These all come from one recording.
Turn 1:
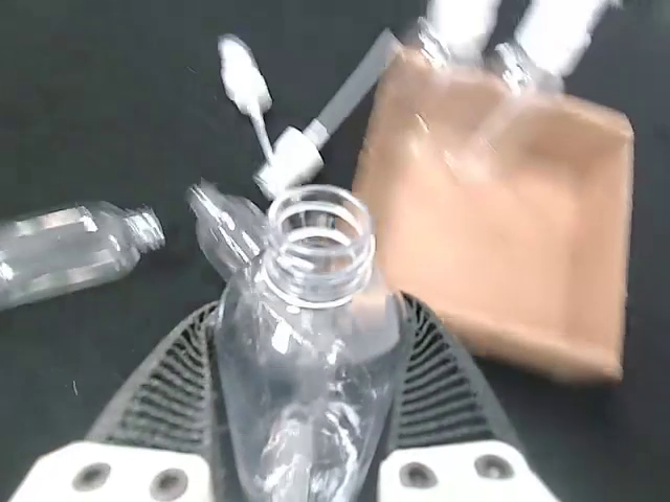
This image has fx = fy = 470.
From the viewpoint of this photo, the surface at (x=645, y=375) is 0.296 meters away.
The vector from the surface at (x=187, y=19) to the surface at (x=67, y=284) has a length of 0.209 meters.
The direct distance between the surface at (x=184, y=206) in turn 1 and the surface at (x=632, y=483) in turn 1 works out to 0.317 meters.
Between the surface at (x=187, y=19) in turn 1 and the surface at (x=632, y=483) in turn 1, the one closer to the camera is the surface at (x=632, y=483) in turn 1.
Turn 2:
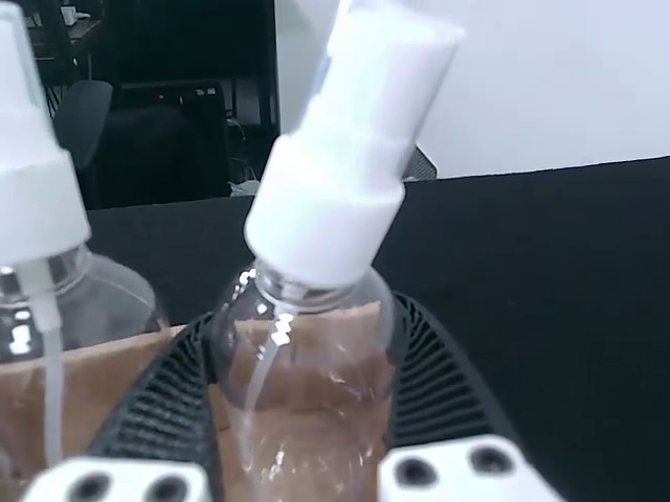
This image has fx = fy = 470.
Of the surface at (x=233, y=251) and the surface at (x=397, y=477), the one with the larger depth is the surface at (x=233, y=251).
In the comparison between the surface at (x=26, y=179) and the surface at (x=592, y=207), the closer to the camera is the surface at (x=26, y=179).
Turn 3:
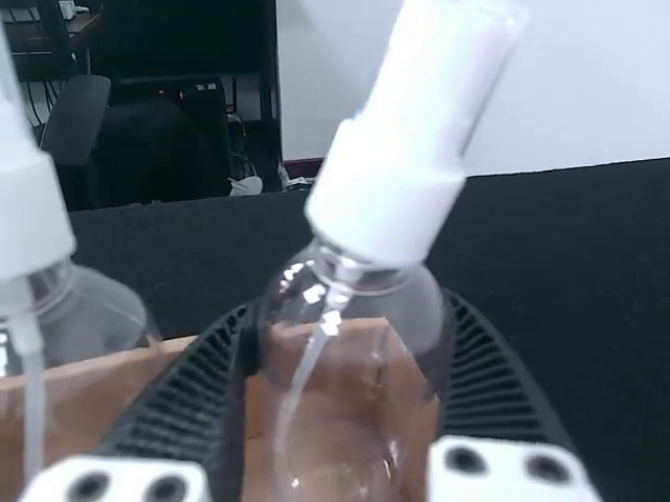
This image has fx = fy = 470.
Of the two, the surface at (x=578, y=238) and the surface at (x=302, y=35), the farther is the surface at (x=302, y=35).
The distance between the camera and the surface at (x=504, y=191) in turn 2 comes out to 0.320 meters.
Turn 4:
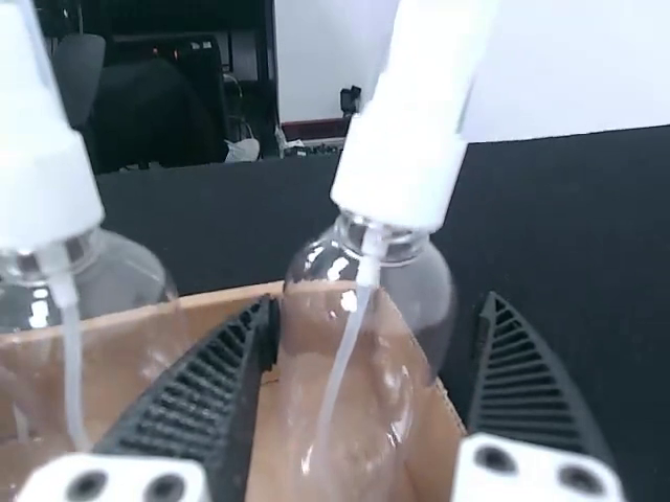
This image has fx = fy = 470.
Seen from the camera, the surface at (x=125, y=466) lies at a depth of 0.075 meters.
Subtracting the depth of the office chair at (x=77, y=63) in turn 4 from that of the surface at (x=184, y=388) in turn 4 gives -0.805 meters.
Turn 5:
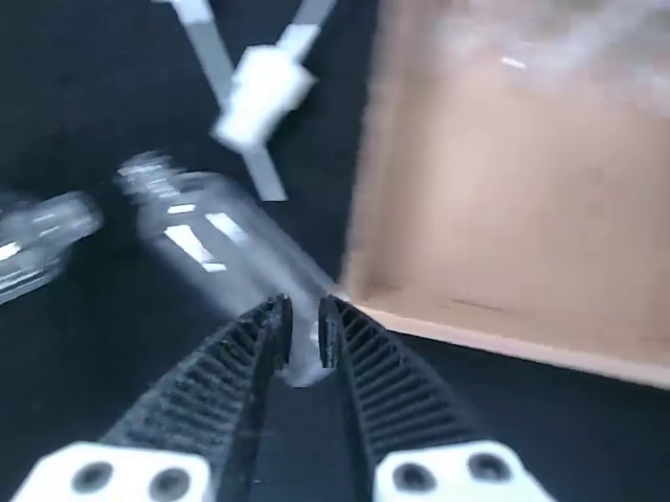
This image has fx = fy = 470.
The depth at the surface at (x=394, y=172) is 0.215 meters.
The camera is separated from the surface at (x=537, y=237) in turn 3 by 0.269 meters.
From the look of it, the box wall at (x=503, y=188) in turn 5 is 0.216 meters from the camera.
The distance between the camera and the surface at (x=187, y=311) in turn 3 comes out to 0.221 meters.
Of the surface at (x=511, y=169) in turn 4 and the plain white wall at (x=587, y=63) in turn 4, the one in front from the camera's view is the surface at (x=511, y=169) in turn 4.
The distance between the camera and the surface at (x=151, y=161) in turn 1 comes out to 0.313 meters.
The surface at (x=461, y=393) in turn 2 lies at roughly 0.093 meters from the camera.
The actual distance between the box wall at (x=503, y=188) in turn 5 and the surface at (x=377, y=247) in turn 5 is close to 0.062 meters.
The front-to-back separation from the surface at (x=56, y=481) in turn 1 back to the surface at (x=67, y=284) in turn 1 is 0.210 meters.
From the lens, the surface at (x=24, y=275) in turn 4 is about 0.097 meters away.
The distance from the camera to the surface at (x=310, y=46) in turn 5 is 0.207 meters.
